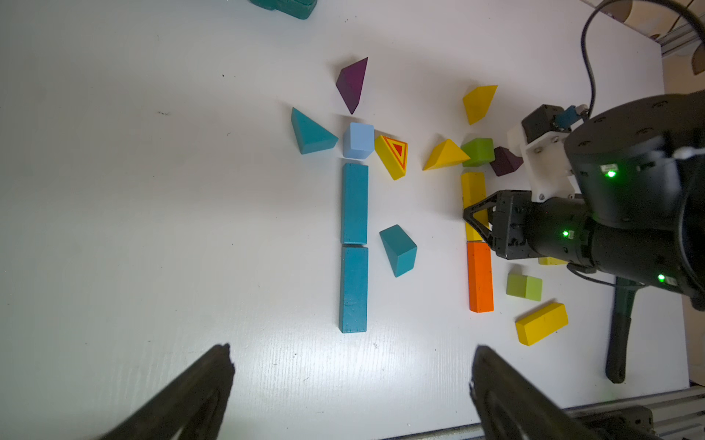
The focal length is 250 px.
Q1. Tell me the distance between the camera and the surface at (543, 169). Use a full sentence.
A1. Measured from the camera, the surface at (543, 169) is 26 centimetres away.

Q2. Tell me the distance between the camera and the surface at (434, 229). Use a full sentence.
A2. Measured from the camera, the surface at (434, 229) is 34 centimetres away.

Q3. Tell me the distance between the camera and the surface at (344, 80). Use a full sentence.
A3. Measured from the camera, the surface at (344, 80) is 29 centimetres away.

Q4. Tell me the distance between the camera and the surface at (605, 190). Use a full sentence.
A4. Measured from the camera, the surface at (605, 190) is 17 centimetres away.

